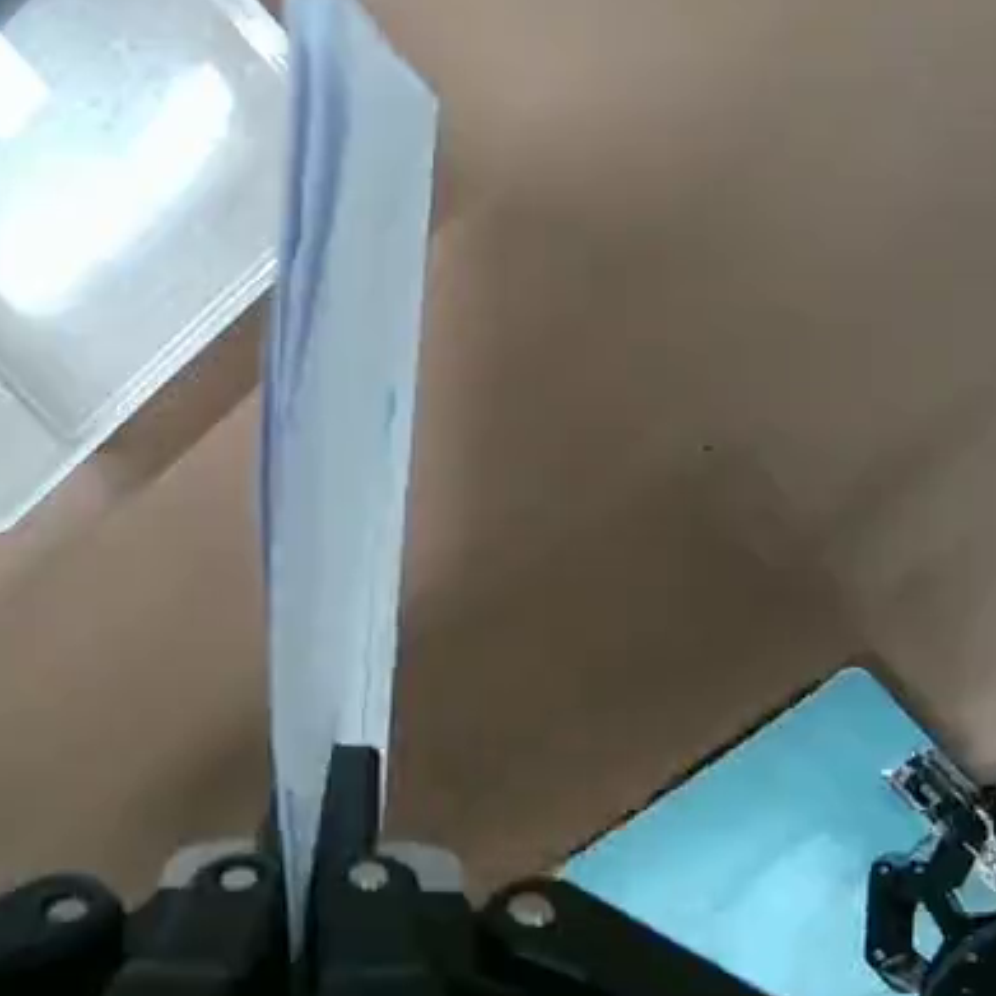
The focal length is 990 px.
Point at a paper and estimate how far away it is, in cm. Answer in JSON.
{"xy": [345, 322], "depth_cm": 14.4}
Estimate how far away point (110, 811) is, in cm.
58.9
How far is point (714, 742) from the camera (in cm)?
55.4
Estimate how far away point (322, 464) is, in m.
0.14
